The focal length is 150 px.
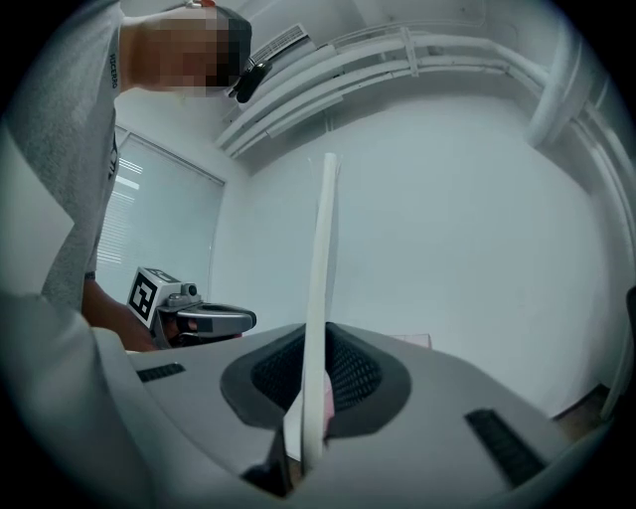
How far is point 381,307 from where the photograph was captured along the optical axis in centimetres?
68.6

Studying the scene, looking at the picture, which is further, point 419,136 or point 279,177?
point 279,177

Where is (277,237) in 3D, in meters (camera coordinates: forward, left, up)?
(1.116, 0.311, 0.112)

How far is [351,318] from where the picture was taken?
73.9 centimetres

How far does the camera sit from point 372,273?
739 mm

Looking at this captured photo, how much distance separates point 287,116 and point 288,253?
1170mm

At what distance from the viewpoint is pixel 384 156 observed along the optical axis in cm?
79.0

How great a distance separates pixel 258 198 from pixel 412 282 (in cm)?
142.8

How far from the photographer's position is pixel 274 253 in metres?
1.097

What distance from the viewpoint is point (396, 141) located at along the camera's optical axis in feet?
2.493

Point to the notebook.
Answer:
[320, 278]

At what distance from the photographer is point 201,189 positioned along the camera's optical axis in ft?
3.663

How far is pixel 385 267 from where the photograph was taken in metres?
0.714

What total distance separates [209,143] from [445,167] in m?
2.005

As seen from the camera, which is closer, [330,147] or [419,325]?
[419,325]

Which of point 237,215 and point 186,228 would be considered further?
point 237,215

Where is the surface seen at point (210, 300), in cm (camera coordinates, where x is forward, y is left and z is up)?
(108.7, 92.5, -41.8)

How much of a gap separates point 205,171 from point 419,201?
5.705 feet
